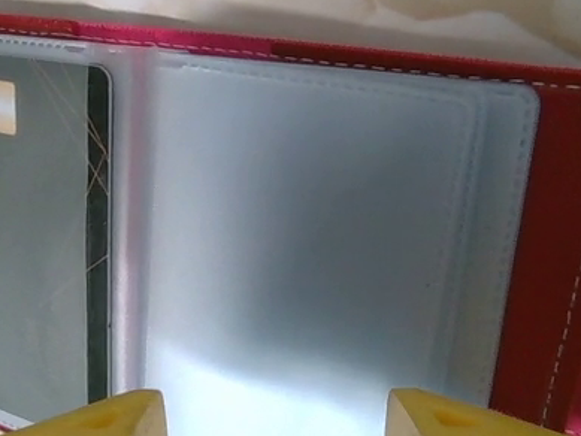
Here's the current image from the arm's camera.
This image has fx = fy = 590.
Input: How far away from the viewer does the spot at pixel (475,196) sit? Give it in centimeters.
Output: roughly 9.5 cm
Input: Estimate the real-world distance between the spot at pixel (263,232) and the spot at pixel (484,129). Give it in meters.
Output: roughly 0.045 m
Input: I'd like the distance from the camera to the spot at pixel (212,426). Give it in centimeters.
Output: roughly 13.3 cm
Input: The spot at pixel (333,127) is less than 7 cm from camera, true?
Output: nope
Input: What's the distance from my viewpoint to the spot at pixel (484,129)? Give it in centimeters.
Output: roughly 9.3 cm
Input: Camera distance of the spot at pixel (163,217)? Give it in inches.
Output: roughly 4.9 in
